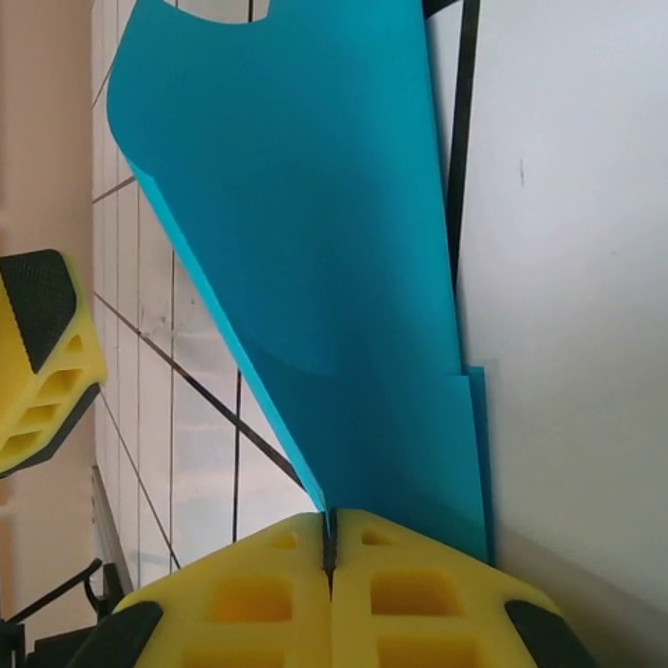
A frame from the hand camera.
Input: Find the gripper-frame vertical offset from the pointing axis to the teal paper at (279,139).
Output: 6.2 cm up
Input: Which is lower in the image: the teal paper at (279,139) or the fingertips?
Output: the fingertips
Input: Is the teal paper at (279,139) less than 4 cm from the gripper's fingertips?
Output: no
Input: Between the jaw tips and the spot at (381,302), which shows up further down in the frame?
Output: the jaw tips
